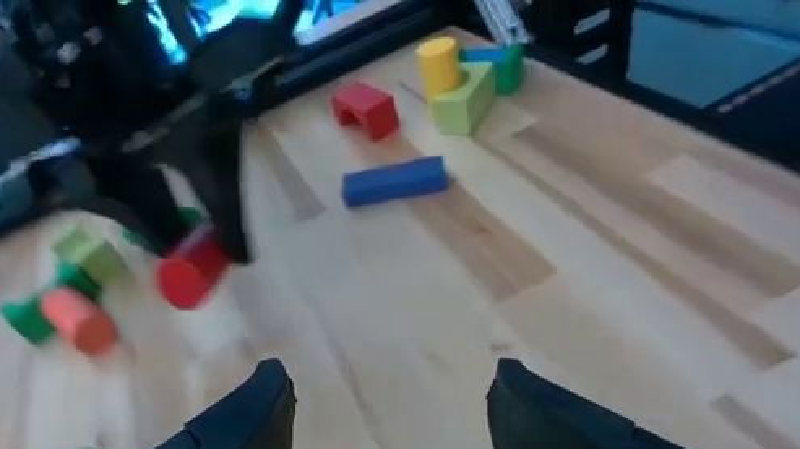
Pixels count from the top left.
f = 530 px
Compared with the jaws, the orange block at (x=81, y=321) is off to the left.
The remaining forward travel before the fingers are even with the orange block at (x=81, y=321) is 22.4 centimeters.
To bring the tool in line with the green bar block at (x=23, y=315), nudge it left.
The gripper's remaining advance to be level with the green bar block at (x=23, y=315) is 25.1 centimeters.
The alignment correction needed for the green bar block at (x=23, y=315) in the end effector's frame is 24.0 centimeters left and 8.5 centimeters down.
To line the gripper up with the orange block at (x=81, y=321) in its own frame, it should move 18.3 centimeters left and 7.9 centimeters down.
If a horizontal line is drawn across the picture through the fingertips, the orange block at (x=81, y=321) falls above it.
